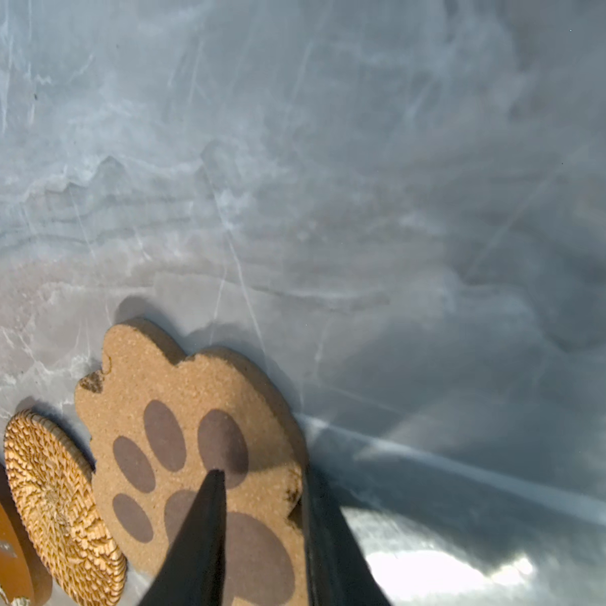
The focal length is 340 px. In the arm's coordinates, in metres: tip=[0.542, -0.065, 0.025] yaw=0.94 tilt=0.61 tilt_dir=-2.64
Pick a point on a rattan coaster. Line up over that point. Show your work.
Rattan coaster: at (47, 468)
Going straight down, the gripper lands at: (269, 482)
Gap right in the image ≈ -0.137 m
Gap up in the image ≈ -0.053 m (measured in the arm's xy plane; from this camera angle, the point appears above the landing spot)
Image right, in the arm's axes = (cos(yaw), sin(yaw)) = (cos(0.94), sin(0.94)) = (0.590, 0.808)
Image up, in the arm's axes = (-sin(yaw), cos(yaw)) = (-0.808, 0.590)
Move = gap right * image right + gap up * image up = -0.137 * (0.590, 0.808) + (-0.053) * (-0.808, 0.590) = (-0.038, -0.142) m
New position = tip + move = (0.542, -0.065) + (-0.038, -0.142) = (0.504, -0.207) m
Distance to move = sqrt((-0.038)^2 + (-0.142)^2) = 0.147 m
Lined up already (within 0.02 m)? 0.147 >= 0.02, so no
